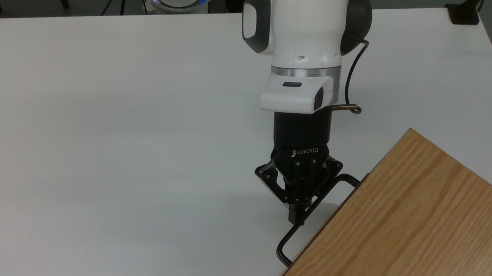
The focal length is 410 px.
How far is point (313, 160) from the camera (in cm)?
55.8
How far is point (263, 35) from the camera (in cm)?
53.8
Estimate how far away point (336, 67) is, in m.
0.502
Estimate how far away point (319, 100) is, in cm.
48.3
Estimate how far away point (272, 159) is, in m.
0.566
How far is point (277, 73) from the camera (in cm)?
51.0
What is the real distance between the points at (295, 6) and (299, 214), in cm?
28.1
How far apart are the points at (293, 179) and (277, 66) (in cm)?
15.3
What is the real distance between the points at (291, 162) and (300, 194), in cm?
5.2
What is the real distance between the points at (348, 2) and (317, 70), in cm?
14.3
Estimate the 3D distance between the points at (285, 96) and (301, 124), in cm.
6.6
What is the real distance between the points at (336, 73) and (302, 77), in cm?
5.0
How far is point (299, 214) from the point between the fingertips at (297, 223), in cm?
2.3
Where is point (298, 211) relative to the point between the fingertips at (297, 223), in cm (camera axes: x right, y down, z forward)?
-0.2, -2.0, -2.0
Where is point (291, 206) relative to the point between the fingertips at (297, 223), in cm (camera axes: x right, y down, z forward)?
-1.2, -2.7, -2.0
